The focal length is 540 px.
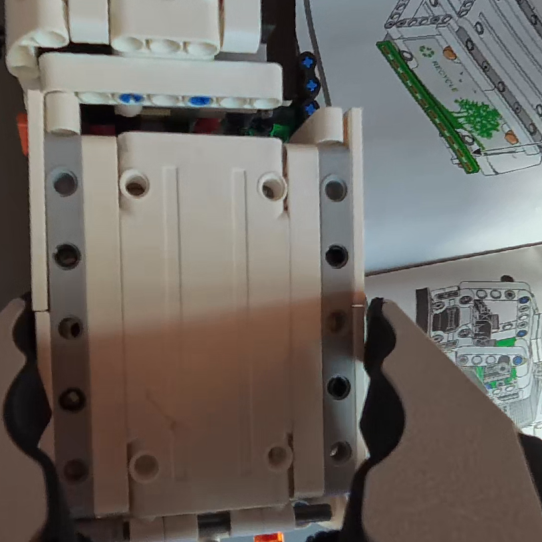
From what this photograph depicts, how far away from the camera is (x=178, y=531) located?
0.119 metres

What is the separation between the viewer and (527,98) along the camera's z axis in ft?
0.797

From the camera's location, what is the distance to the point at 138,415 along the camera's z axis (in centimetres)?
11.7

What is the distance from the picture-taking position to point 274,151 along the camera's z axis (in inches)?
5.20

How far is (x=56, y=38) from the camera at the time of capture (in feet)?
0.386

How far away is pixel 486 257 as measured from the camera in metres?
0.236

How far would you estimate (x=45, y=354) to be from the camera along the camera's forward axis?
4.39 inches

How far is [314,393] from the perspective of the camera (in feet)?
0.423

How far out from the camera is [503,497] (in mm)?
77
